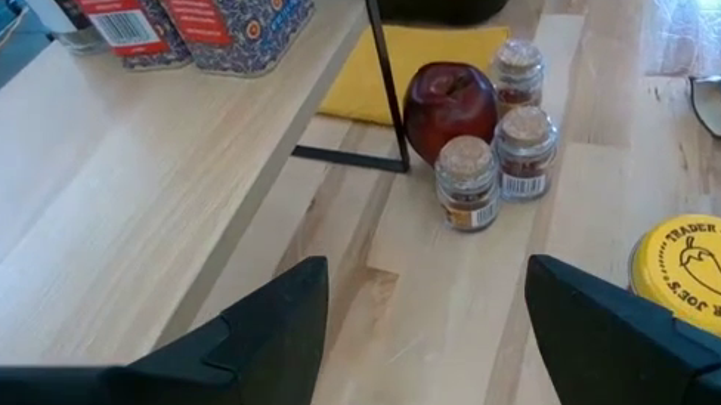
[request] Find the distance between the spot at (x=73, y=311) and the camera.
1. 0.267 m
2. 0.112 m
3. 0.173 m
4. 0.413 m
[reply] 3. 0.173 m
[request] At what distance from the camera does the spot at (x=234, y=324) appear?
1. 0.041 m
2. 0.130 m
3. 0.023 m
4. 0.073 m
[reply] 4. 0.073 m
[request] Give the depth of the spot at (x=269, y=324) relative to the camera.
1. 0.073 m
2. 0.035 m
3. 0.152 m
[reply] 1. 0.073 m
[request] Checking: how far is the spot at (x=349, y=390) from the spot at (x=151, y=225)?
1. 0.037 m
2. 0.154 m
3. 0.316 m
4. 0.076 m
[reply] 2. 0.154 m
